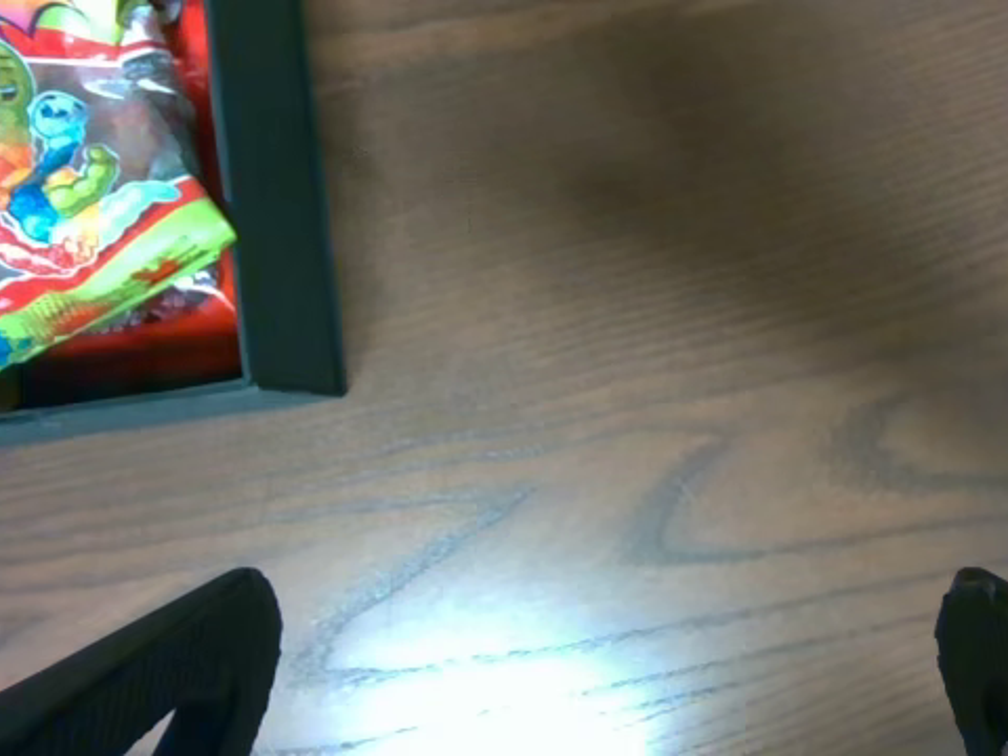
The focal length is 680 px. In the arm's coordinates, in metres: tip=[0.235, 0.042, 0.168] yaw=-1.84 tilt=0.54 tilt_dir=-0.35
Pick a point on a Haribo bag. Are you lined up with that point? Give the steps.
Haribo bag: at (80, 219)
Spot straight below the gripper: (584, 511)
Gap right in the picture ≈ -0.140 m
Gap up in the picture ≈ 0.086 m
Picture right, in the arm's axes = (cos(yaw), sin(yaw)) = (cos(-1.84), sin(-1.84)) = (-0.266, -0.964)
Picture up, in the arm's axes = (-sin(yaw), cos(yaw)) = (0.964, -0.266)
Move = gap right × picture right + gap up × picture up = -0.140 × (-0.266, -0.964) + 0.086 × (0.964, -0.266) = (0.120, 0.112) m
Goal = tip + move = (0.235, 0.042) + (0.120, 0.112) = (0.355, 0.154) m
Length of the move = √(0.120² + 0.112²) = 0.164 m
Lined up (within 0.02 m)? 0.164 ≥ 0.02, so no
